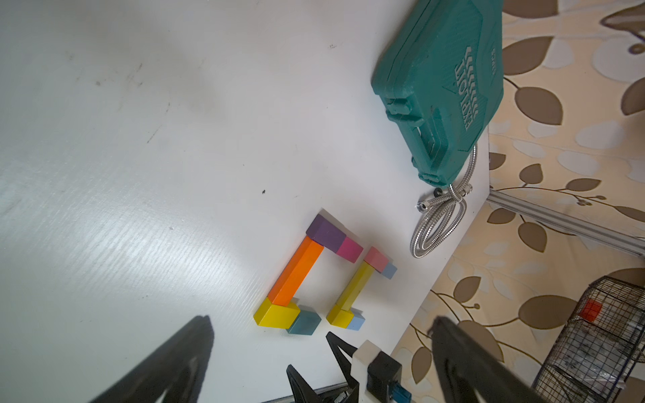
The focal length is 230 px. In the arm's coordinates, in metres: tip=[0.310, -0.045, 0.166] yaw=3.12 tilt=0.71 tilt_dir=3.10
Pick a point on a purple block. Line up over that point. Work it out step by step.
Purple block: at (326, 232)
Spot straight below the gripper: (209, 197)
Error right in the picture ≈ 0.120 m
Error up in the picture ≈ -0.079 m
Picture right, in the arm's axes = (cos(yaw), sin(yaw)) = (cos(3.12), sin(3.12)) = (-1.000, 0.022)
Picture up, in the arm's axes = (-sin(yaw), cos(yaw)) = (-0.022, -1.000)
Move = error right × picture right + error up × picture up = 0.120 × (-1.000, 0.022) + (-0.079) × (-0.022, -1.000) = (-0.118, 0.082) m
New position = tip + move = (0.310, -0.045) + (-0.118, 0.082) = (0.192, 0.037) m
Distance to move = √((-0.118)² + 0.082²) = 0.144 m
Already lined up (within 0.02 m)? 0.144 ≥ 0.02, so no
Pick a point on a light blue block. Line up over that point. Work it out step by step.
Light blue block: at (389, 271)
Spot straight below the gripper: (209, 197)
Error right in the picture ≈ 0.286 m
Error up in the picture ≈ -0.240 m
Picture right, in the arm's axes = (cos(yaw), sin(yaw)) = (cos(3.12), sin(3.12)) = (-1.000, 0.022)
Picture up, in the arm's axes = (-sin(yaw), cos(yaw)) = (-0.022, -1.000)
Move = error right × picture right + error up × picture up = 0.286 × (-1.000, 0.022) + (-0.240) × (-0.022, -1.000) = (-0.281, 0.246) m
New position = tip + move = (0.310, -0.045) + (-0.281, 0.246) = (0.029, 0.201) m
Distance to move = √((-0.281)² + 0.246²) = 0.373 m
Already lined up (within 0.02 m)? 0.373 ≥ 0.02, so no
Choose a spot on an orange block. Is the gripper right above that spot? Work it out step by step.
Orange block: at (295, 271)
Spot straight below the gripper: (209, 197)
Error right in the picture ≈ 0.074 m
Error up in the picture ≈ -0.115 m
Picture right, in the arm's axes = (cos(yaw), sin(yaw)) = (cos(3.12), sin(3.12)) = (-1.000, 0.022)
Picture up, in the arm's axes = (-sin(yaw), cos(yaw)) = (-0.022, -1.000)
Move = error right × picture right + error up × picture up = 0.074 × (-1.000, 0.022) + (-0.115) × (-0.022, -1.000) = (-0.071, 0.117) m
New position = tip + move = (0.310, -0.045) + (-0.071, 0.117) = (0.239, 0.072) m
Distance to move = √((-0.071)² + 0.117²) = 0.137 m
Lined up (within 0.02 m)? 0.137 ≥ 0.02, so no
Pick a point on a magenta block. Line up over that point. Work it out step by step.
Magenta block: at (350, 249)
Spot straight below the gripper: (209, 197)
Error right in the picture ≈ 0.166 m
Error up in the picture ≈ -0.128 m
Picture right, in the arm's axes = (cos(yaw), sin(yaw)) = (cos(3.12), sin(3.12)) = (-1.000, 0.022)
Picture up, in the arm's axes = (-sin(yaw), cos(yaw)) = (-0.022, -1.000)
Move = error right × picture right + error up × picture up = 0.166 × (-1.000, 0.022) + (-0.128) × (-0.022, -1.000) = (-0.163, 0.132) m
New position = tip + move = (0.310, -0.045) + (-0.163, 0.132) = (0.147, 0.087) m
Distance to move = √((-0.163)² + 0.132²) = 0.210 m
Already lined up (within 0.02 m)? 0.210 ≥ 0.02, so no
